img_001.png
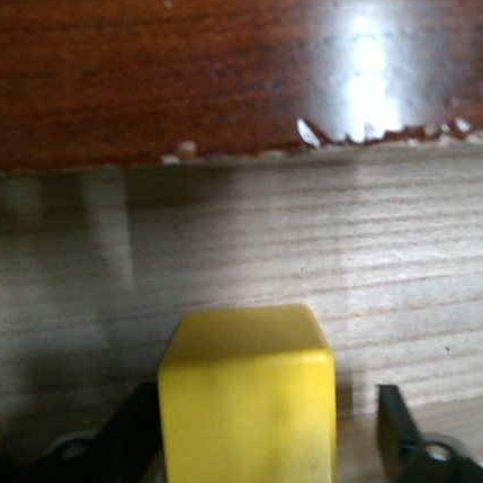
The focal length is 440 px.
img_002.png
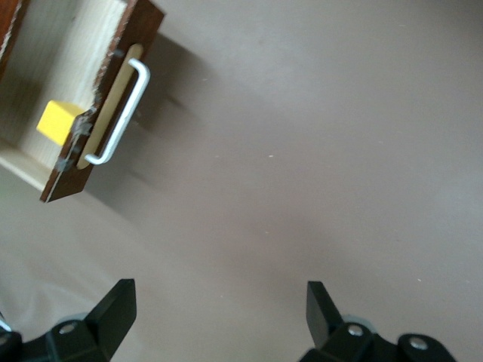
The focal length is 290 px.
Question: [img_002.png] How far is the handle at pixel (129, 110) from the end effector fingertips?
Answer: The handle at pixel (129, 110) sits 13.6 inches from the gripper's fingertips.

